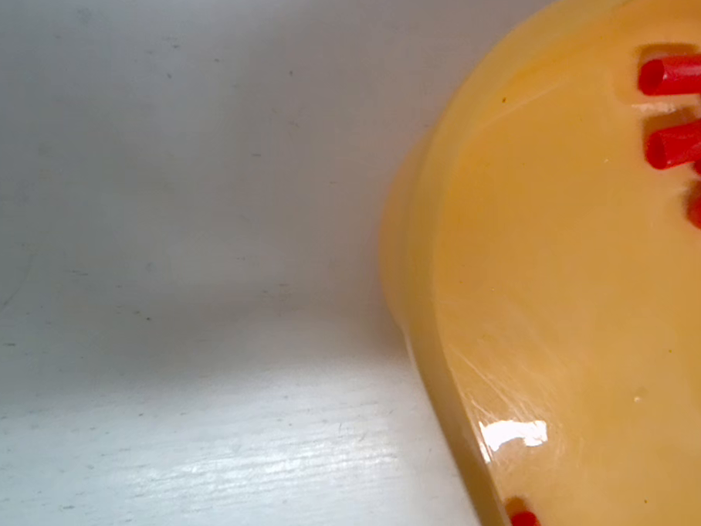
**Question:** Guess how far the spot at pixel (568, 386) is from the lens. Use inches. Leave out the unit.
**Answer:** 6.8

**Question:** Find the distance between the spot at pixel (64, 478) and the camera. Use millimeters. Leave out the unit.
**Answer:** 146

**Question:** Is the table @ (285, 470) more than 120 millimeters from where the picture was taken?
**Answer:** Yes.

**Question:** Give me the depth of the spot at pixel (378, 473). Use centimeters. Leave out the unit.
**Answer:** 16.4

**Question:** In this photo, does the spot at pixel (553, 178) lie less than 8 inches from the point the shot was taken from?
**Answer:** Yes.

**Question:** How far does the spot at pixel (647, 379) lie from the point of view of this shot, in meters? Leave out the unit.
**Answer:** 0.178

